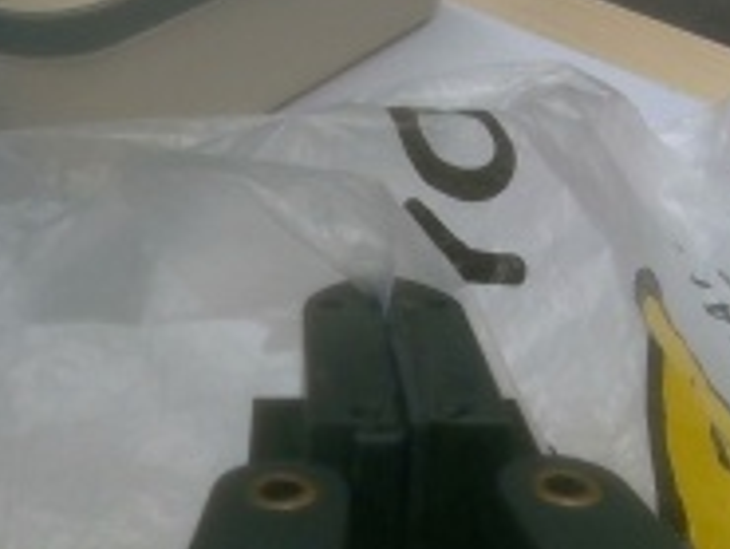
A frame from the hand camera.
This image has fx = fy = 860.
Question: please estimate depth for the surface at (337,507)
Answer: 6.9 cm

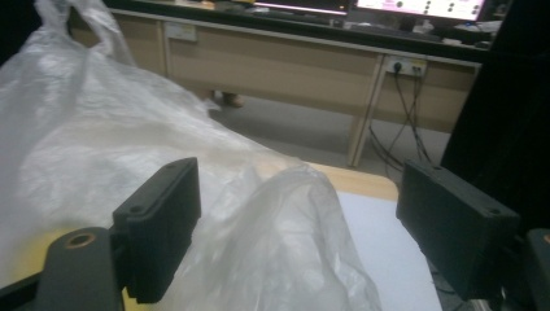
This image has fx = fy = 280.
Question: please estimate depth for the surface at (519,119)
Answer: 98.5 cm

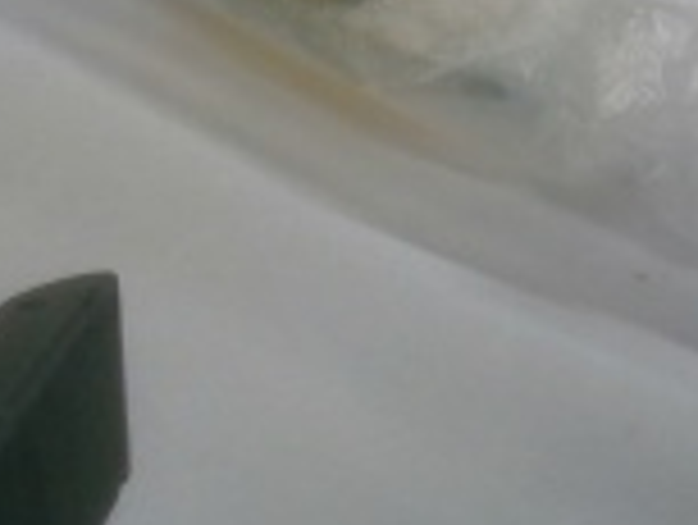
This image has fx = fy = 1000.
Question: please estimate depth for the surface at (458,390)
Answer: 20.6 cm

